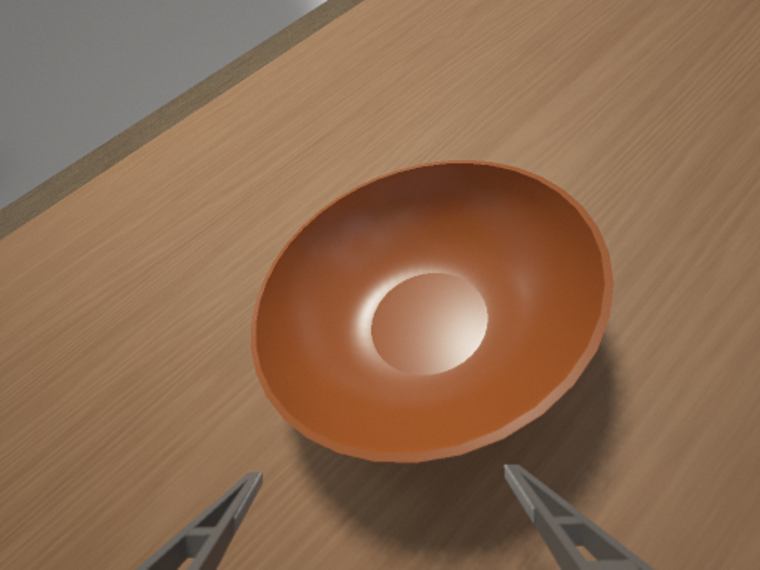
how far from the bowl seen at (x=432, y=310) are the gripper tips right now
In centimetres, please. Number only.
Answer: 11.4
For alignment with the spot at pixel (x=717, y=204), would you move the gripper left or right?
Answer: right
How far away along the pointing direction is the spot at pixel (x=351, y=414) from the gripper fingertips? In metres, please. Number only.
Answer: 0.056
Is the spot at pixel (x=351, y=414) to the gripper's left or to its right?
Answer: left
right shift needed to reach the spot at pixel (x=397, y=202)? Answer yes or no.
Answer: Yes.
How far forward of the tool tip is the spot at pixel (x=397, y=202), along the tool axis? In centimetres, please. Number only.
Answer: 13.1
